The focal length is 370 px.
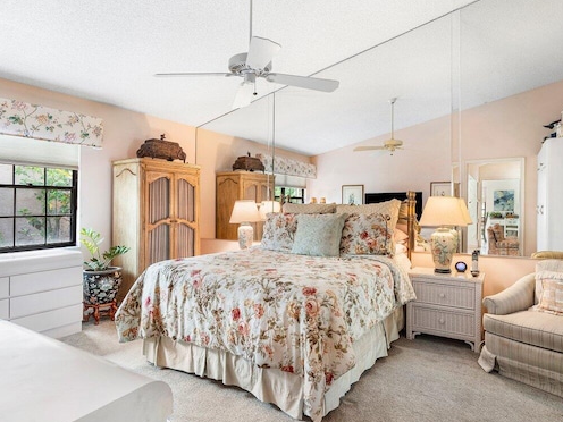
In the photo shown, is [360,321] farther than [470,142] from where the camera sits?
No

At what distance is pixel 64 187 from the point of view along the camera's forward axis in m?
3.85

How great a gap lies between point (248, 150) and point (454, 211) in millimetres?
2688

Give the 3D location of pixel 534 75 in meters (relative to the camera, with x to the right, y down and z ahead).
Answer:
(2.18, -1.17, 3.23)

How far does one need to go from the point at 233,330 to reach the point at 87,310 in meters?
2.23

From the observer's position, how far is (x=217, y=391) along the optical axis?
7.85 feet

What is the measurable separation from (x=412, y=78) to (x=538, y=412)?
3.07m

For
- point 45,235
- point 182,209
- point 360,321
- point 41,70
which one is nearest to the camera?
point 360,321

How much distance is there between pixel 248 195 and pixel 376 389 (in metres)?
2.89

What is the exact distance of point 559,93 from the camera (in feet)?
10.0

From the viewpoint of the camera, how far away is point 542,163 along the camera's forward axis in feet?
10.1

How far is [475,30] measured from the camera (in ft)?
11.3

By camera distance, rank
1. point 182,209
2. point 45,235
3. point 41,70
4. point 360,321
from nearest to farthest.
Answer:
point 360,321
point 41,70
point 45,235
point 182,209

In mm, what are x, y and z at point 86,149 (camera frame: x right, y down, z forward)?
(-2105, -668, 3888)

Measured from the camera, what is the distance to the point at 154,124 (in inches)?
180

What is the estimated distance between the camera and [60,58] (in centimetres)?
299

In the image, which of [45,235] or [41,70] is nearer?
[41,70]

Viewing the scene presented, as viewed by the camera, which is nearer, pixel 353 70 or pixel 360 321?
pixel 360 321

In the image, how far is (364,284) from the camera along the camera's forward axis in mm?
2533

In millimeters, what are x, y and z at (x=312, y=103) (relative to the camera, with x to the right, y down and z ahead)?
(368, -1285, 4395)

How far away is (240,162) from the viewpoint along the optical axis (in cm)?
486

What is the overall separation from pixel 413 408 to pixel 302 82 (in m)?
2.20

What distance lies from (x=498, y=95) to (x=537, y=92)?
29cm
